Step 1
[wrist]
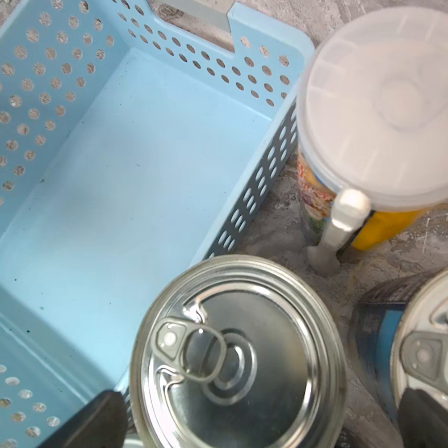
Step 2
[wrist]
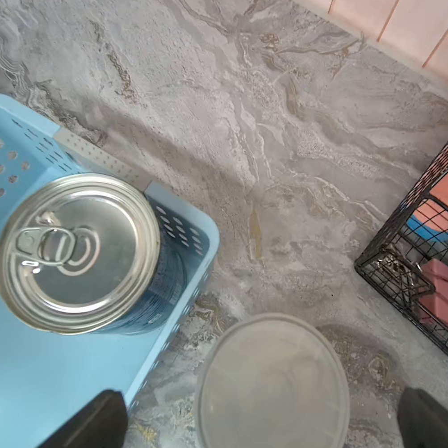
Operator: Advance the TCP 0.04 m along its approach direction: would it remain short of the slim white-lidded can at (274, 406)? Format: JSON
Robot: {"value": false}
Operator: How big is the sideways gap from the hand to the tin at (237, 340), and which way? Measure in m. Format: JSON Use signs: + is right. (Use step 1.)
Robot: {"right_m": -0.012}
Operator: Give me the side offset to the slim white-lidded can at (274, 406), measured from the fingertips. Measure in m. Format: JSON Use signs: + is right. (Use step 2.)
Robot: {"right_m": 0.002}
